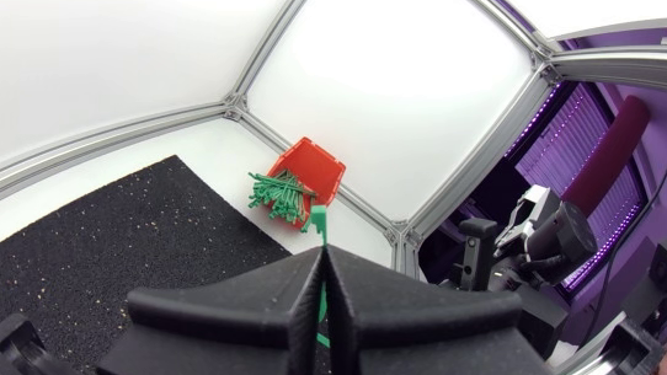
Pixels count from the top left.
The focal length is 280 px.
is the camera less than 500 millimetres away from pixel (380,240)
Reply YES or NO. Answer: NO.
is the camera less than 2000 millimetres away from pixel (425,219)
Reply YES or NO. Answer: YES.
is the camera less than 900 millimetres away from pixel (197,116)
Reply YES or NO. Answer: YES.
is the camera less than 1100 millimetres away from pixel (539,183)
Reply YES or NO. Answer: NO.
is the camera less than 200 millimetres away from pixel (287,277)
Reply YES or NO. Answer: YES.
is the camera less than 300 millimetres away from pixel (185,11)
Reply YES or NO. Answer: NO.
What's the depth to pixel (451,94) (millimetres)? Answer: 727
